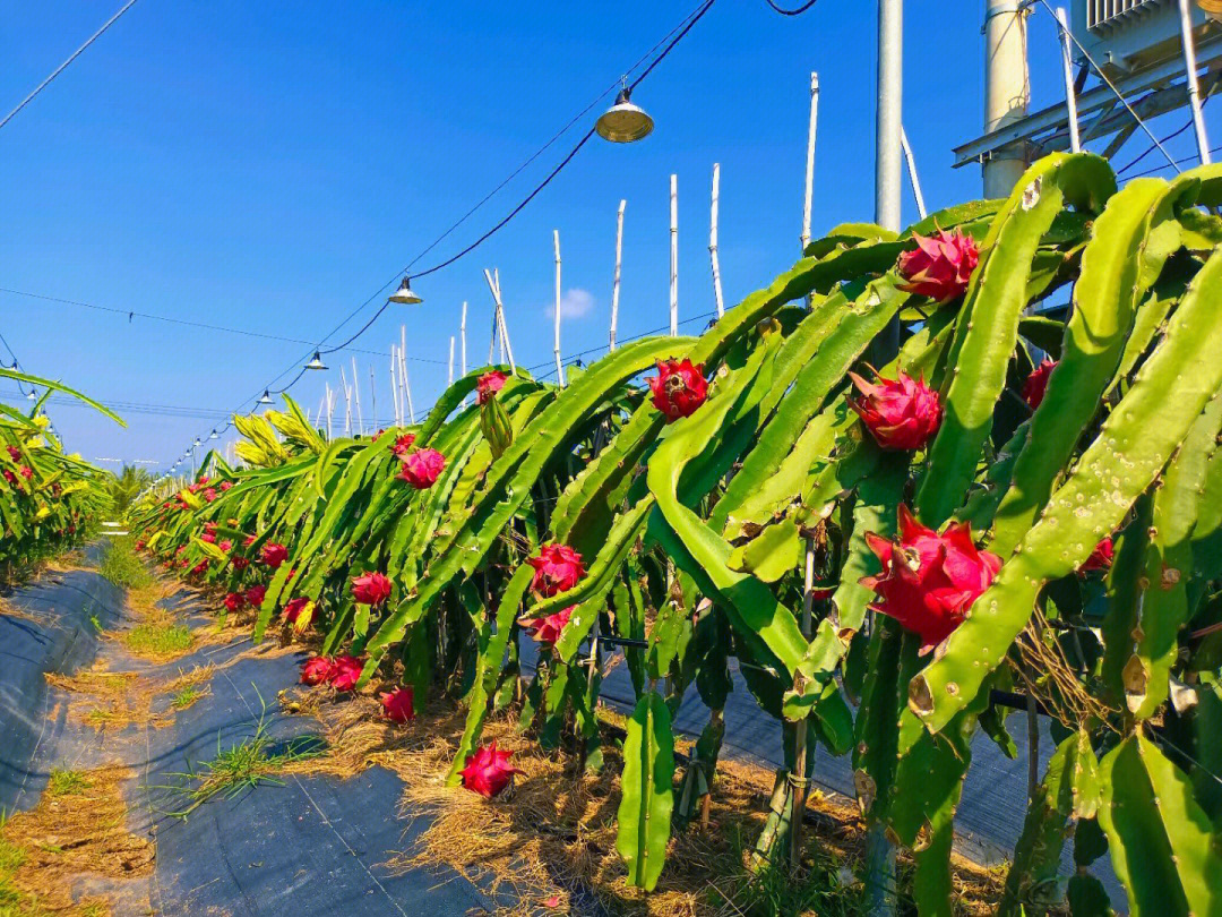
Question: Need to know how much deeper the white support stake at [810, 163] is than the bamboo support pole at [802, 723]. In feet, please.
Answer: About 3.0 ft.

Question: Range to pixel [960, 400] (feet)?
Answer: About 5.5 ft.

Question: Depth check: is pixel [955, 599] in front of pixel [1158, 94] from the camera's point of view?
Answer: Yes.

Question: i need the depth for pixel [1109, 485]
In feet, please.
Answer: About 4.8 ft.

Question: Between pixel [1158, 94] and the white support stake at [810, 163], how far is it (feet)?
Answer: About 6.6 ft.

